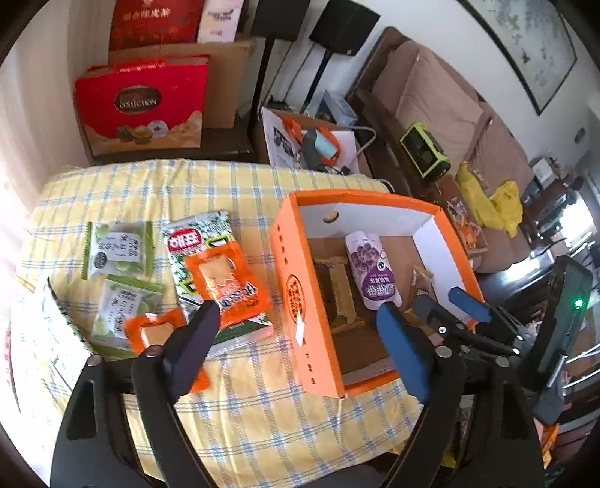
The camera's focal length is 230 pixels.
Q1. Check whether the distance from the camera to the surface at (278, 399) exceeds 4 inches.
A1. Yes.

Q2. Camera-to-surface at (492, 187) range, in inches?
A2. 36

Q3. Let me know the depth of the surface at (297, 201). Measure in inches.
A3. 8

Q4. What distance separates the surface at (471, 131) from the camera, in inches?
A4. 31

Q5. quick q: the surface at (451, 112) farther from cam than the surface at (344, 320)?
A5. Yes.

